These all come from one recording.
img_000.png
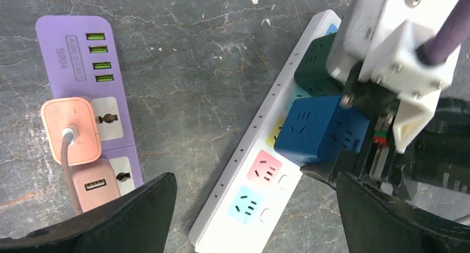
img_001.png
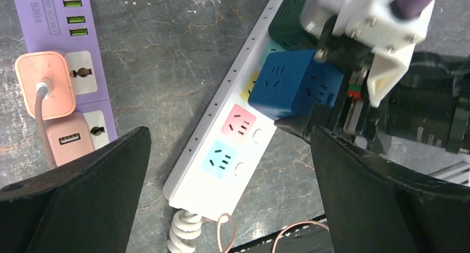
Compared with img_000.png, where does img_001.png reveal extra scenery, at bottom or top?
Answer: bottom
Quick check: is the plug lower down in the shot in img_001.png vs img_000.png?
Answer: no
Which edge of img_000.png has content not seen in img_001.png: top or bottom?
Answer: top
